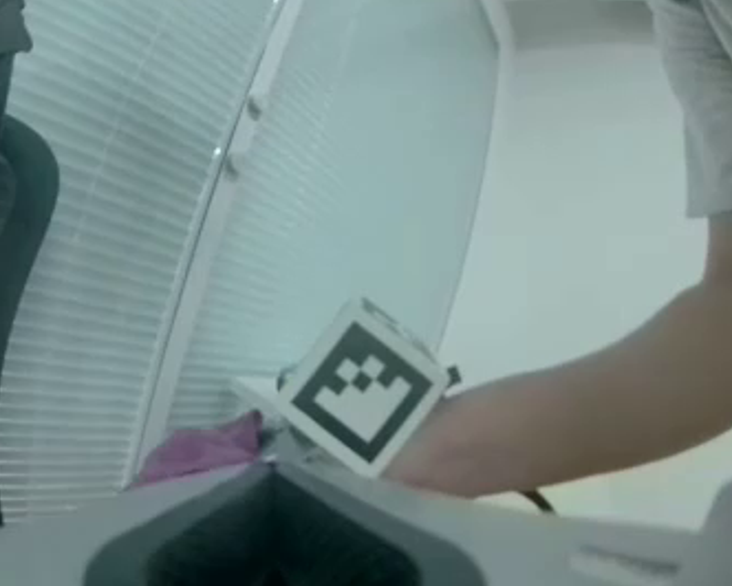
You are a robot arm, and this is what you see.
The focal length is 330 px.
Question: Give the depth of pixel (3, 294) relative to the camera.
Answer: ~189 millimetres

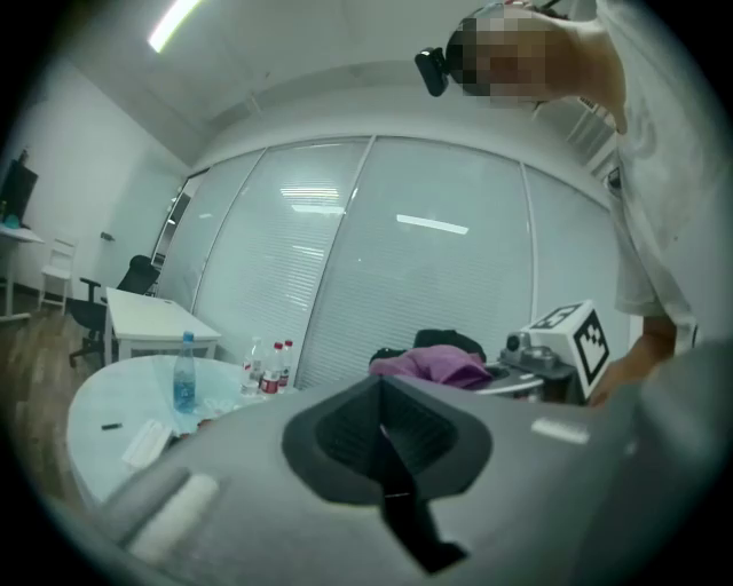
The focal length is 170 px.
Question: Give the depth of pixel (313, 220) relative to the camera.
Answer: ~1004 millimetres

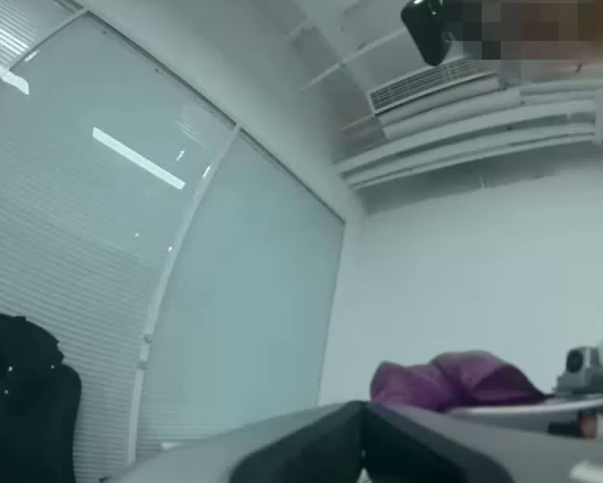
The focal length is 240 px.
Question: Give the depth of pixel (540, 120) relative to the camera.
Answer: ~1129 millimetres

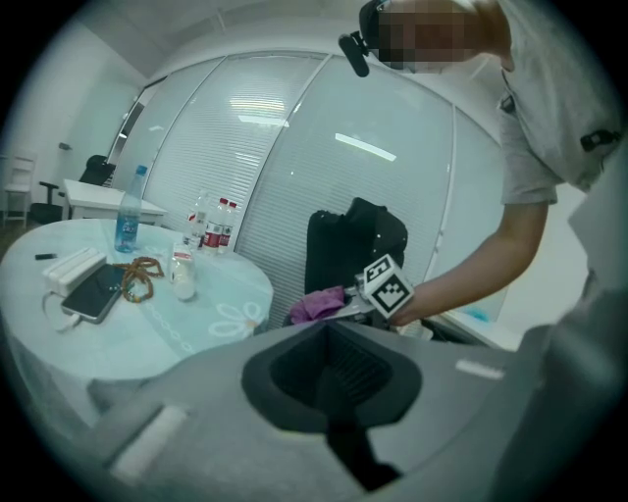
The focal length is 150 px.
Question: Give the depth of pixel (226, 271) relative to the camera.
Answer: ~445 millimetres

